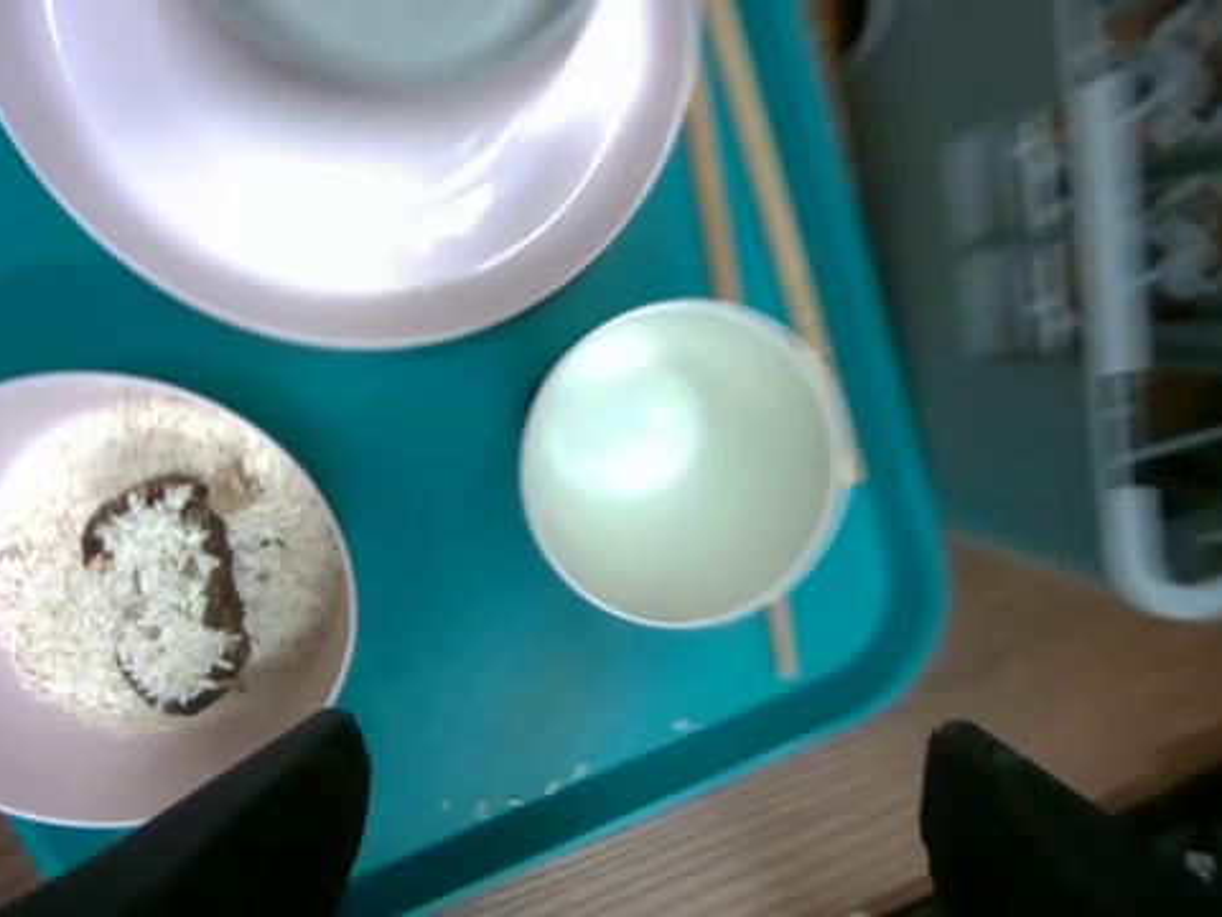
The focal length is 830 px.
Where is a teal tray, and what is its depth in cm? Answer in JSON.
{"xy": [512, 691], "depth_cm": 28.3}
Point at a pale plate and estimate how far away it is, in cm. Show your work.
Position in the image: (355, 217)
Endpoints: (39, 174), (655, 174)
Size in the image = 655 - 39 = 616 px
Physical size ~ 16.8 cm
Depth = focal length * physical size / size in the image = 830 * 16.8 / 616 = 22.6 cm
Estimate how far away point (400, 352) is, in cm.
25.7
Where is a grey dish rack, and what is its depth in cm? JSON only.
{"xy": [1159, 169], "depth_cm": 28.2}
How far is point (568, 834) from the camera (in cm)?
28.6
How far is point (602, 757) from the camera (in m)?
0.293
